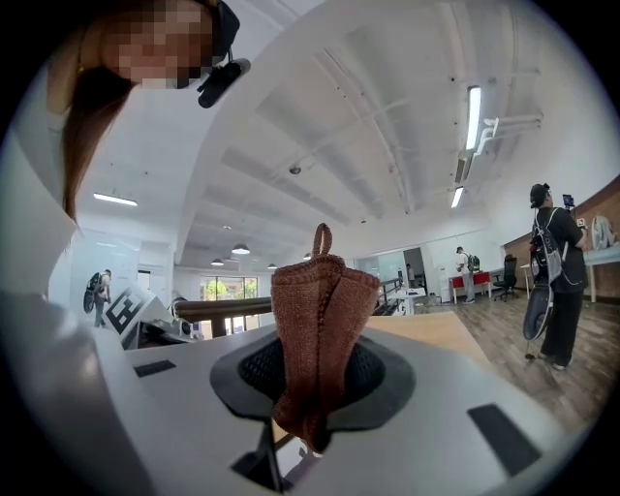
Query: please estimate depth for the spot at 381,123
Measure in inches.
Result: around 71.9 in
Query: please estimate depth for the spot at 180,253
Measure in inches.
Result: around 153.0 in
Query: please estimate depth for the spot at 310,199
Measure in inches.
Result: around 173.8 in
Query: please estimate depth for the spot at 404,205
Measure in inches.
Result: around 173.0 in
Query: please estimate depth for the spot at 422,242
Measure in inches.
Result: around 182.0 in
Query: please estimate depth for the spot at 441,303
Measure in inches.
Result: around 150.2 in
